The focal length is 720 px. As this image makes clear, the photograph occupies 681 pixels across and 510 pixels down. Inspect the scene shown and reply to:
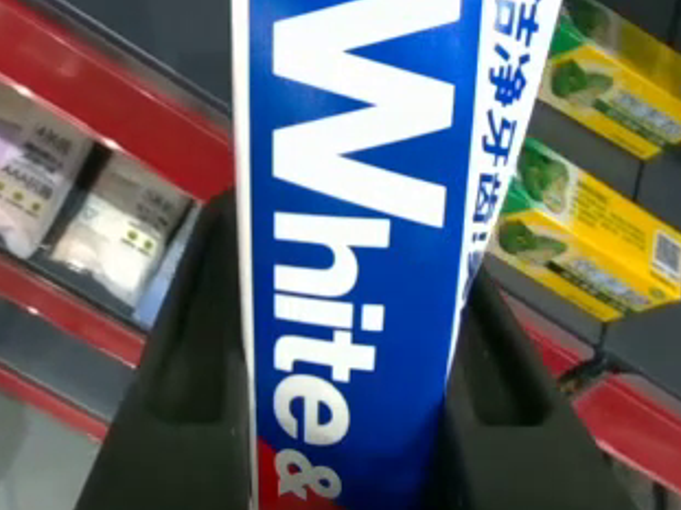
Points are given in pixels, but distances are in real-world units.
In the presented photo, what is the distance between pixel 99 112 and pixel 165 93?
3.5 cm

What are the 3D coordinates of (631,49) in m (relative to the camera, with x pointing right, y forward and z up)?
(0.150, 0.386, 0.107)

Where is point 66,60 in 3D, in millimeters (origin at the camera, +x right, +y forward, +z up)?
(-120, 300, 86)

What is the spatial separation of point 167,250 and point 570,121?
0.42 m

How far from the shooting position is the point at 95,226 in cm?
67.3

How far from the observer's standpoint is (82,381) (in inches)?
40.26

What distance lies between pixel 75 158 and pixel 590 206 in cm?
51.8

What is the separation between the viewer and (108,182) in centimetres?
68.6

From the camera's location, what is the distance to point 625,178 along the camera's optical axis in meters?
0.42

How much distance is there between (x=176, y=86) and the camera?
30.2 cm

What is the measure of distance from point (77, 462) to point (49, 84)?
0.89 meters

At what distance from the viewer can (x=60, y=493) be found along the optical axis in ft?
3.42

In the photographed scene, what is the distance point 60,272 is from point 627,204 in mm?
513

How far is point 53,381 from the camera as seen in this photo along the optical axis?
3.307 ft

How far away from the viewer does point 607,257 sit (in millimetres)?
335

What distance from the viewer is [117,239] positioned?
678 millimetres

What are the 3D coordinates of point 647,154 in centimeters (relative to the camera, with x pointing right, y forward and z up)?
(17.3, 42.7, 5.8)

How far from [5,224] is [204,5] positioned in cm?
40.8
